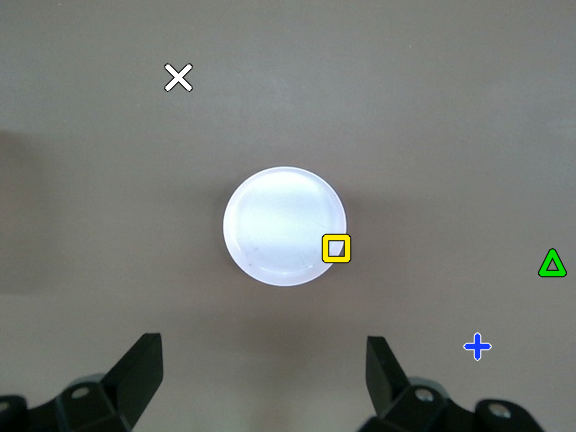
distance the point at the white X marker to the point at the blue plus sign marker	64.4 cm.
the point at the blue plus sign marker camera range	59.0 cm.
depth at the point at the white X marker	49.6 cm.
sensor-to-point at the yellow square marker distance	53.7 cm.
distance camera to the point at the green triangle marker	56.1 cm.
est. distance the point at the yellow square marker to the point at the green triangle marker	35.7 cm.
